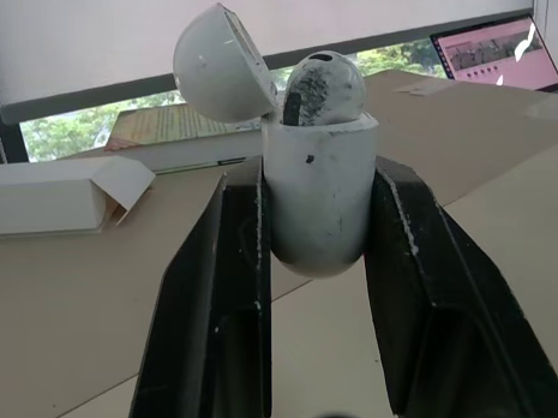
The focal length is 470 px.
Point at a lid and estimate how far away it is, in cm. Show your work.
Pixel: (221, 63)
Opposite edges: (190, 22), (248, 119)
Apparent span = √((248 − 190)² + (119 − 22)²) = 113 px
Actual span ≈ 1.9 cm
Depth = focal length × actual span / apparent span = 470 × 1.9 / 113 = 7.9 cm
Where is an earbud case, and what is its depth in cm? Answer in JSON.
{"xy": [318, 183], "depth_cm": 7.7}
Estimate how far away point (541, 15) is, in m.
1.254
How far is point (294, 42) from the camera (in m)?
0.899
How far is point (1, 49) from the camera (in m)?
0.654
